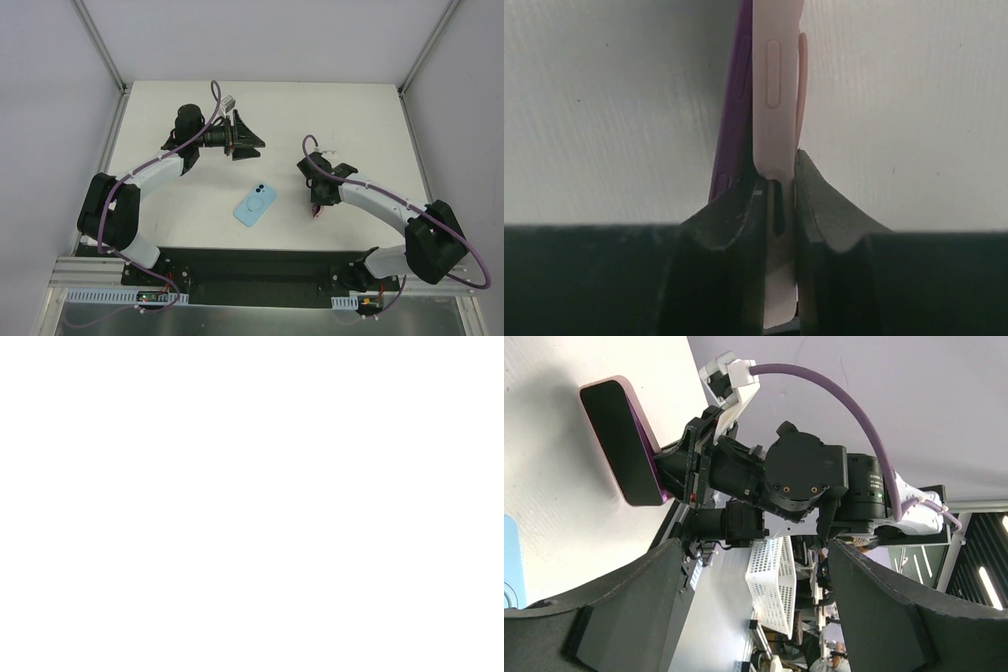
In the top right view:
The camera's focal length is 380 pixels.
Query: How far off is the phone @ (x=781, y=21) from whoever took this picture?
Result: 9.7 centimeters
